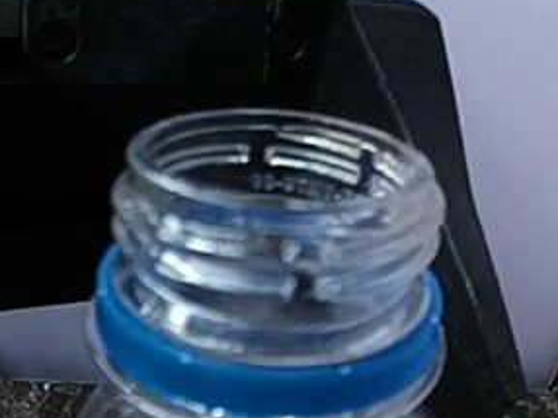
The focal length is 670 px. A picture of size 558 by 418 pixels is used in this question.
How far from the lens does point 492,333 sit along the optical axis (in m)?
0.081

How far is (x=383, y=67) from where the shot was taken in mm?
101

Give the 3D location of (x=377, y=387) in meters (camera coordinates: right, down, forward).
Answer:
(0.009, 0.016, 0.060)

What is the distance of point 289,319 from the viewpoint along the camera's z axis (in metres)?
0.058

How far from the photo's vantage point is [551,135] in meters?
0.632

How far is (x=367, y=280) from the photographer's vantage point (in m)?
0.060

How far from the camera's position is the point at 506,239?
0.677 m

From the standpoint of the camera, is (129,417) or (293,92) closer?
(129,417)

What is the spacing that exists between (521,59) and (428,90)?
0.545 meters

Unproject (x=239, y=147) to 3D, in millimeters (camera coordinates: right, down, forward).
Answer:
(-5, -7, 80)

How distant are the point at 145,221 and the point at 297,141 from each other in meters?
0.027

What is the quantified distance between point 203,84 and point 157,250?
6.1 cm

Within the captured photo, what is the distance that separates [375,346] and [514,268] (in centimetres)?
68.3

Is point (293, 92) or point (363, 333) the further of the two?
point (293, 92)

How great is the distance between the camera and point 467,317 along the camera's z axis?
82 millimetres

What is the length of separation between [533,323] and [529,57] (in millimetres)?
315

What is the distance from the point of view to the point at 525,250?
68.9 centimetres

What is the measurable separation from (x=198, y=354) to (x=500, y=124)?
60.9 cm

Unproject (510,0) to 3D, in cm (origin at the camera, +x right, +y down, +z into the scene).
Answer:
(21.0, -19.1, 56.7)

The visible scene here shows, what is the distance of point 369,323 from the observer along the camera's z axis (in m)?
0.060
